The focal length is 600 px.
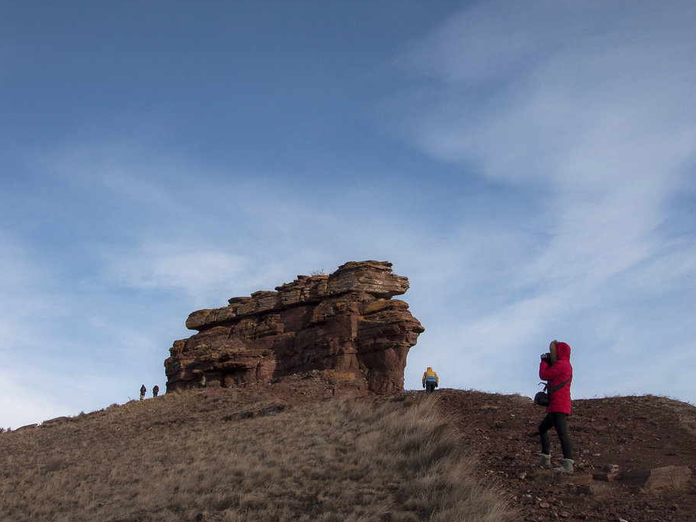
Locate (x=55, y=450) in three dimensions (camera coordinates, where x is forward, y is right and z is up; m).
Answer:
(23.68, -11.51, -7.52)

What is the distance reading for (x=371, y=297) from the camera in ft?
114

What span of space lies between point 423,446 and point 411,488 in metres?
2.32

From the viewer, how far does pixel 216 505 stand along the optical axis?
12005 millimetres

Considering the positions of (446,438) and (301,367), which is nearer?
(446,438)

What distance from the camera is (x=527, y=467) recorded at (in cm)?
1130

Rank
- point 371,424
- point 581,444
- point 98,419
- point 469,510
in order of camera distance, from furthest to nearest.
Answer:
point 98,419 > point 371,424 > point 581,444 > point 469,510

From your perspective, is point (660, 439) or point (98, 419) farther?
point (98, 419)

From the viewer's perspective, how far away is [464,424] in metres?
15.6

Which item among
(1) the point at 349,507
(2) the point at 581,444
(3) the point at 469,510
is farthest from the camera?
(2) the point at 581,444

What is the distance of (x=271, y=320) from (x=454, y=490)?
91.4ft

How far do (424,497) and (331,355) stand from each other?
894 inches

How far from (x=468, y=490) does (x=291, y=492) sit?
13.2 ft

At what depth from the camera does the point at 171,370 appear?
128 ft

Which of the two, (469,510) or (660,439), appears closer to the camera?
(469,510)

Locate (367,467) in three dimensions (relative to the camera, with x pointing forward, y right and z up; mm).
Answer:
(13016, 437, -4509)

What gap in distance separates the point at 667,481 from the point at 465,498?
3.40m

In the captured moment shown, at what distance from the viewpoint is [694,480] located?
10107mm

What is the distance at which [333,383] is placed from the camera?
30264 millimetres

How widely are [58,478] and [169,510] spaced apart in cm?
754

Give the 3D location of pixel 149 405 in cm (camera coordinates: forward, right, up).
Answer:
(3226, -1065, -781)

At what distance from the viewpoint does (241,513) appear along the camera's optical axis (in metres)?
11.2

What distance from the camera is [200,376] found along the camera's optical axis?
121ft
